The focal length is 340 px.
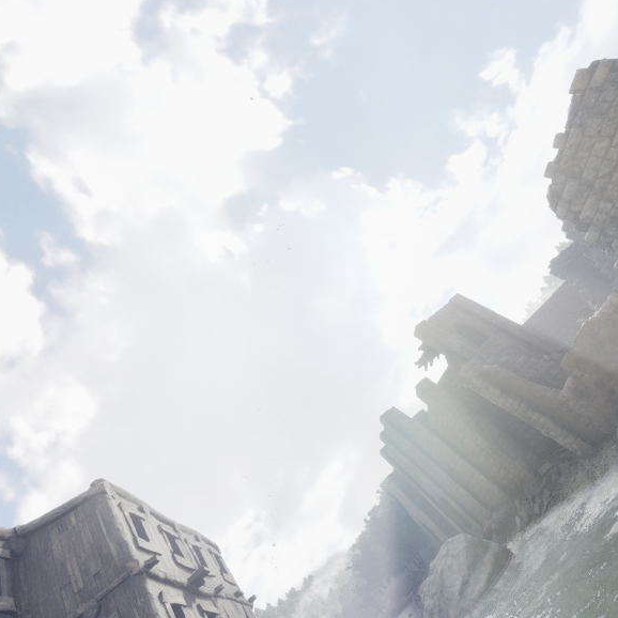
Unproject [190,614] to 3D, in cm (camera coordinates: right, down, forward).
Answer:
(-309, 799, 860)

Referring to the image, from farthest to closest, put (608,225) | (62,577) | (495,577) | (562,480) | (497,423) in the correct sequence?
1. (497,423)
2. (562,480)
3. (495,577)
4. (608,225)
5. (62,577)

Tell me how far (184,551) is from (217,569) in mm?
2917

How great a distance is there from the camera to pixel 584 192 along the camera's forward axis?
12.5 meters

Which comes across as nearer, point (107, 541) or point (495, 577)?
point (107, 541)

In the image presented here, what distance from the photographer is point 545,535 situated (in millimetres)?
17774

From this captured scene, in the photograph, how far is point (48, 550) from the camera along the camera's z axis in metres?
8.24

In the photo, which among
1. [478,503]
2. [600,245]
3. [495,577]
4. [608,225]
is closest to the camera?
[608,225]

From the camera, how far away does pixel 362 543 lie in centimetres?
7319

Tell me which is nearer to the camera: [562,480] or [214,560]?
[214,560]

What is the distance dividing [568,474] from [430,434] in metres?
11.0

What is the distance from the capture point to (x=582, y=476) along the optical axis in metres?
17.1

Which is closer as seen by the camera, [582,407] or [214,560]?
[214,560]

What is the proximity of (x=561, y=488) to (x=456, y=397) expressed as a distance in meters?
8.00

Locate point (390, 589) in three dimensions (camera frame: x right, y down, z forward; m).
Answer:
(14.38, 49.82, 59.11)

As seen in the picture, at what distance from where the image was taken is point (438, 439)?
2833cm

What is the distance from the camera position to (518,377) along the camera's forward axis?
19367 mm

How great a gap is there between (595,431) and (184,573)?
63.0 feet

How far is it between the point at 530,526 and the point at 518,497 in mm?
3708

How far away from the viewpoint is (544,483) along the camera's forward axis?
20.1 metres

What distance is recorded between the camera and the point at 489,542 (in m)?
20.3

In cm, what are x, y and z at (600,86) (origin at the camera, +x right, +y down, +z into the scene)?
(884, -674, 1083)

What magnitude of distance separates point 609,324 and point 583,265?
53.9 ft
